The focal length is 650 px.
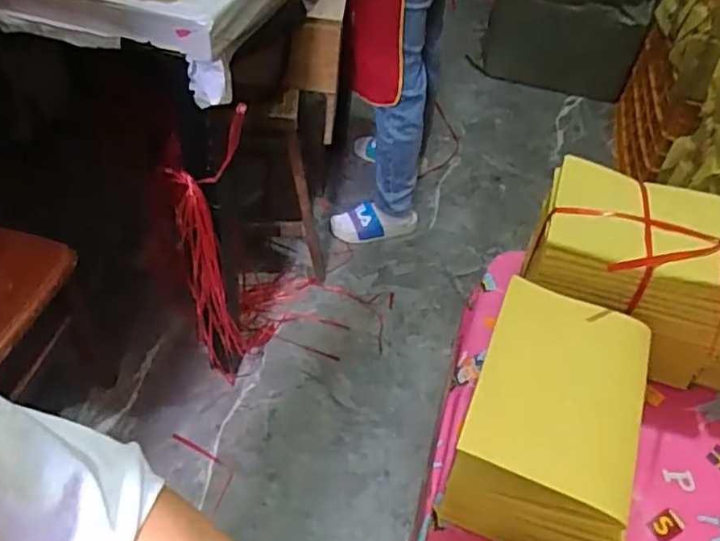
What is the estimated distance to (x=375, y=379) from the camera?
145.9 cm

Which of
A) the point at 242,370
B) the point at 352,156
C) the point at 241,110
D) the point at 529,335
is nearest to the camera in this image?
the point at 529,335

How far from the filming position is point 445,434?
0.553 metres

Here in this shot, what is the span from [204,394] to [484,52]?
5.154 feet

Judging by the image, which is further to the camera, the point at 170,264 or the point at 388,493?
the point at 170,264

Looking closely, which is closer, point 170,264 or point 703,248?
point 703,248

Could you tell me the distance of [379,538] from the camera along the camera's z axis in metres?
1.224

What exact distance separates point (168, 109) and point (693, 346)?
110.4 cm

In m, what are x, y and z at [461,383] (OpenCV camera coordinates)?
(0.090, 0.099, 0.573)

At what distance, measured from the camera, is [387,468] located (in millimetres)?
1291

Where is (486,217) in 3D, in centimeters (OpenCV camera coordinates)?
(35.5, -15.1, 181.8)

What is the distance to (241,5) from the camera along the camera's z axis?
88.2 centimetres

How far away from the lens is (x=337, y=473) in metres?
1.271

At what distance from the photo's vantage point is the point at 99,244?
1.565m

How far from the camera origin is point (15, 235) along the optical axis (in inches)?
44.04

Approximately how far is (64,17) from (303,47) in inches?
19.83

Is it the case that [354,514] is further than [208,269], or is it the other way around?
[354,514]

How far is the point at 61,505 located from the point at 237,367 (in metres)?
1.115

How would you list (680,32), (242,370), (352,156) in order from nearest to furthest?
(242,370), (680,32), (352,156)

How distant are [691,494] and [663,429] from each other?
2.16 inches

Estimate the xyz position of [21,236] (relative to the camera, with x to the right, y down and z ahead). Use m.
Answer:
(-0.582, -0.059, 1.116)

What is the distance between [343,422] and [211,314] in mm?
353

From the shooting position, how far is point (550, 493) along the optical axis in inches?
16.40
